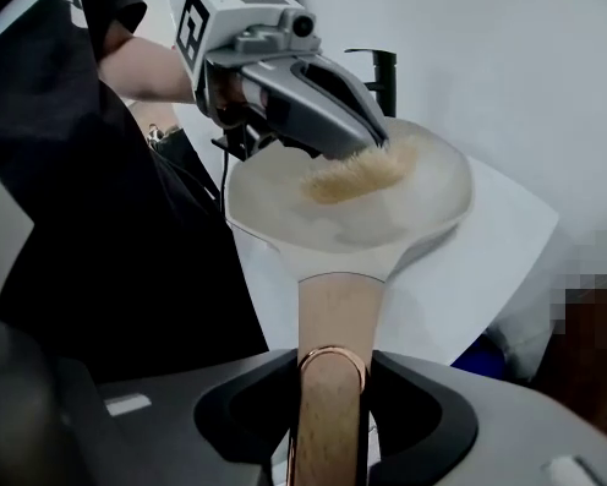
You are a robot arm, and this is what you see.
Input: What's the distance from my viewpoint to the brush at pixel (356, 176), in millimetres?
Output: 104 mm
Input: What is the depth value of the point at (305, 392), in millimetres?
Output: 66 mm
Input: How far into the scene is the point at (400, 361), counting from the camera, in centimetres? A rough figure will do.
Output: 6 cm
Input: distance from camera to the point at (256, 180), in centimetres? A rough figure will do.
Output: 25 cm
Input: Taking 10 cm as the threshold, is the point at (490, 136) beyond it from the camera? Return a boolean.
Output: true
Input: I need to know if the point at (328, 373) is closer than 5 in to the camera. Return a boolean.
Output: true
